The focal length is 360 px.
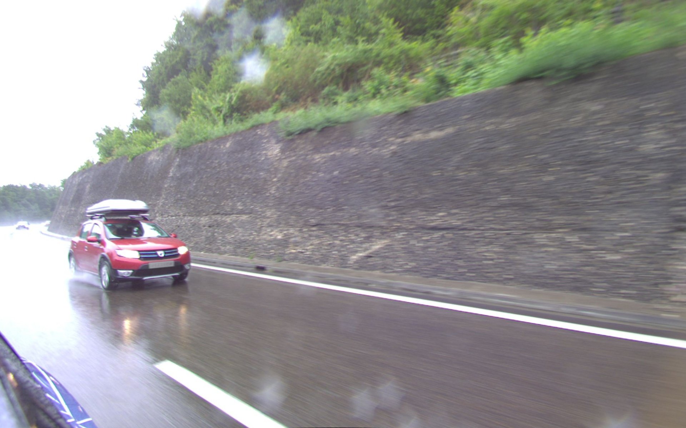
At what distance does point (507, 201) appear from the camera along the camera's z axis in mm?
7008

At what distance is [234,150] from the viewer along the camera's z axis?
14.9 meters

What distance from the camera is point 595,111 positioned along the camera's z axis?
6407 millimetres

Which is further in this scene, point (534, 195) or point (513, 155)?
point (513, 155)

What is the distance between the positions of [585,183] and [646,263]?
59.4 inches

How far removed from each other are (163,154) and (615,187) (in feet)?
68.8

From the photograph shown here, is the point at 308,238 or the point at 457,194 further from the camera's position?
the point at 308,238

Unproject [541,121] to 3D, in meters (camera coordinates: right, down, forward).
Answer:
(4.01, -1.76, 7.02)

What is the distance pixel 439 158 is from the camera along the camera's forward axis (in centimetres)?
822

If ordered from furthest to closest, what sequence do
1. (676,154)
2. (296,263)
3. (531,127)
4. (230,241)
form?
1. (230,241)
2. (296,263)
3. (531,127)
4. (676,154)

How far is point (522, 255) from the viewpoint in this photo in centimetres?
655

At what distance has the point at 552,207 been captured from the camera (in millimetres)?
6448

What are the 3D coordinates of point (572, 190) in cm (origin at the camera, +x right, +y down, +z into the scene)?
(415, -38, 631)

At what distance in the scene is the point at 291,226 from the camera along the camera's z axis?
11.1 metres

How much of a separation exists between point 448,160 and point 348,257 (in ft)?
11.2

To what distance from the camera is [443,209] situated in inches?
310

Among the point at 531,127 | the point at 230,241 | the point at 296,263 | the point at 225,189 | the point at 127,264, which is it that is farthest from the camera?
the point at 225,189

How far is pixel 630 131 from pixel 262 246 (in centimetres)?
967

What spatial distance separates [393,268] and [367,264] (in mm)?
778

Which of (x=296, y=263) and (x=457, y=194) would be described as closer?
(x=457, y=194)

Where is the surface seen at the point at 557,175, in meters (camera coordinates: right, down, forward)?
(4.03, -0.66, 6.53)

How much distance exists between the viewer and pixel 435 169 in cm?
825

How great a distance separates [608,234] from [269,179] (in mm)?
9847
